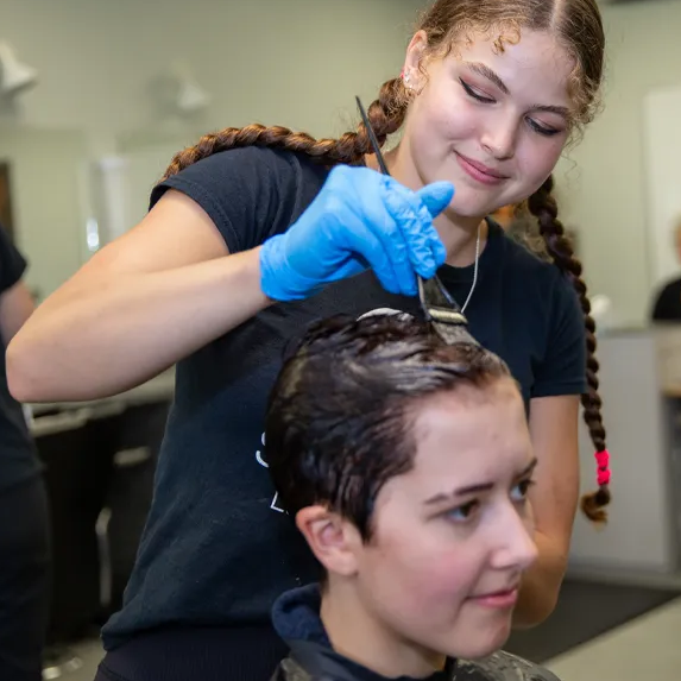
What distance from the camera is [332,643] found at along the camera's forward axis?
1066 millimetres

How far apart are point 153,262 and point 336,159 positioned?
0.24 meters

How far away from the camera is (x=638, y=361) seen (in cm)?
448

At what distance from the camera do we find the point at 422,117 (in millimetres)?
1105

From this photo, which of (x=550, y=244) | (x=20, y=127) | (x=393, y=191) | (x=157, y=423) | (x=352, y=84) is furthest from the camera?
(x=352, y=84)

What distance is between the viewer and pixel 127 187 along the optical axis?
485 centimetres

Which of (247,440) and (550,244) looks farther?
(550,244)

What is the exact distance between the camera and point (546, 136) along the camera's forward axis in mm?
1114

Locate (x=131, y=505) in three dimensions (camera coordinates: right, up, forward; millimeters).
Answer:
(-662, -523, 3789)

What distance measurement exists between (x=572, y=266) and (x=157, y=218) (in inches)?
20.6

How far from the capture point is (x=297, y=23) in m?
5.81

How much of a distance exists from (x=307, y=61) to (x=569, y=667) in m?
3.40

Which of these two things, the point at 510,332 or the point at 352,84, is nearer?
the point at 510,332

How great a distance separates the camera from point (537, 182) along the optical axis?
1.14m

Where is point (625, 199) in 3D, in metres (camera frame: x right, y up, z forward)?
(1.60, 0.80, 6.74)

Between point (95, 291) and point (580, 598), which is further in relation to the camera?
point (580, 598)

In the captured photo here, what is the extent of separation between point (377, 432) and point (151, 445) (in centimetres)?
293

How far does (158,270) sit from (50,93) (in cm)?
386

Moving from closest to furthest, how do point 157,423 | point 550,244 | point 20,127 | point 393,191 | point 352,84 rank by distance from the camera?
point 393,191 < point 550,244 < point 157,423 < point 20,127 < point 352,84

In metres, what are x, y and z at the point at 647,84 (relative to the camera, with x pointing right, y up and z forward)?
(1.69, 1.41, 6.62)

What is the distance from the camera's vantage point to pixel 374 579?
0.98m

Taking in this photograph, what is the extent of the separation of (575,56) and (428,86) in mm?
137

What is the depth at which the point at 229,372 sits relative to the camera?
1.10 meters
